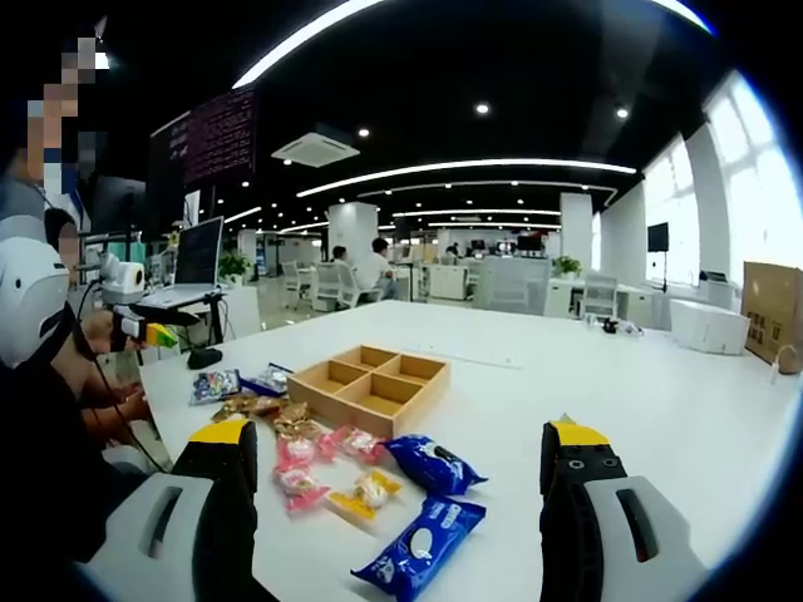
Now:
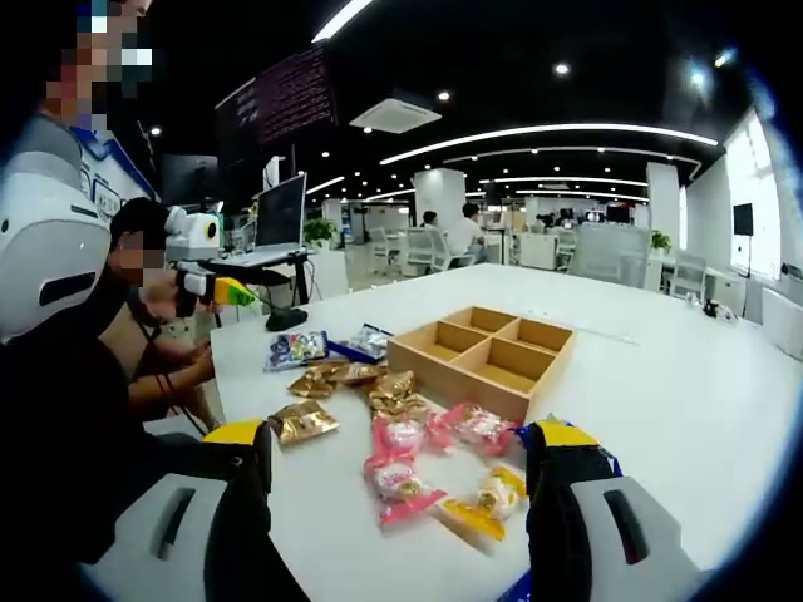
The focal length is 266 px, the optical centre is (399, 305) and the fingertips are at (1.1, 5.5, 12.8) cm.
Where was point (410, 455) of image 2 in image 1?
[304, 464]
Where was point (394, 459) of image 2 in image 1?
[293, 466]
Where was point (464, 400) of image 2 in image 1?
[346, 423]
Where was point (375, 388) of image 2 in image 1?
[279, 416]
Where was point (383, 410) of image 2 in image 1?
[285, 433]
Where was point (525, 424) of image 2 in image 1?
[394, 439]
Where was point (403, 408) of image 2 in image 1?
[300, 430]
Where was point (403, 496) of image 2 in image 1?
[300, 491]
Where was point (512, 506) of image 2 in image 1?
[381, 496]
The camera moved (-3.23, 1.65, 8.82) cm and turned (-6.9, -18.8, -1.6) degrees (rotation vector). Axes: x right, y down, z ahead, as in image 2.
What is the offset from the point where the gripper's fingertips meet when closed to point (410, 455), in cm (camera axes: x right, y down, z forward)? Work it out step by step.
In image 1: (304, 464)
Lens distortion: too large to triangulate
Depth ≈ 19.9 cm
Right of the camera ≈ 0.9 cm
Down from the camera ≈ 12.7 cm
Offset = (right, down, depth) - fingertips = (0.9, 12.7, 19.9) - (1.1, 5.5, 12.8) = (-0.2, 7.2, 7.1) cm
Is that point where the fingertips would close? no
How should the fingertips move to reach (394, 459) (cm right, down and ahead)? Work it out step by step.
In image 1: (293, 466)
Lens distortion: too large to triangulate
Depth ≈ 19.3 cm
Right of the camera ≈ -0.4 cm
Down from the camera ≈ 12.7 cm
Offset = (right, down, depth) - fingertips = (-0.4, 12.7, 19.3) - (1.1, 5.5, 12.8) = (-1.5, 7.2, 6.5) cm
Is that point where the fingertips would close? no
